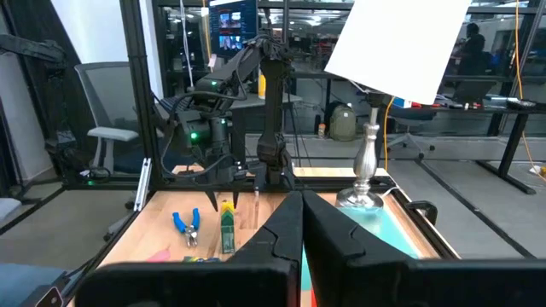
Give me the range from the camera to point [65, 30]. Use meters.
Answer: 2.13 metres.
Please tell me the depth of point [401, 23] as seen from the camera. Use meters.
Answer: 0.52 metres.
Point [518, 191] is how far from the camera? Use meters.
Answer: 2.37 metres.
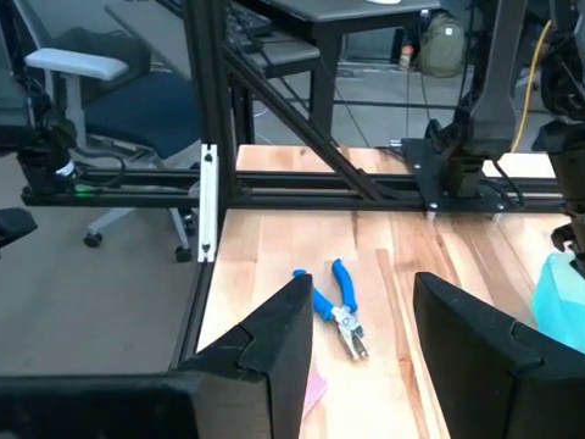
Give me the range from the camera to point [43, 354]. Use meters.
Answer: 1.31 metres.
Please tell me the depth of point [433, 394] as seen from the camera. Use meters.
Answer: 0.38 metres.
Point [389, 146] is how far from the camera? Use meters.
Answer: 0.73 metres.
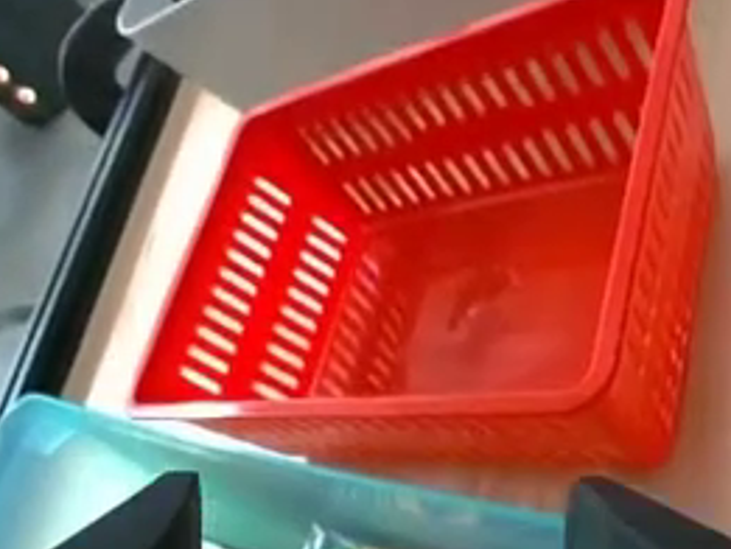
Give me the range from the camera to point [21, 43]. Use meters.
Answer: 2.39 metres.
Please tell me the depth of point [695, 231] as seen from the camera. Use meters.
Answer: 0.22 metres.
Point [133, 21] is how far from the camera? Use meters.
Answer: 0.36 metres.
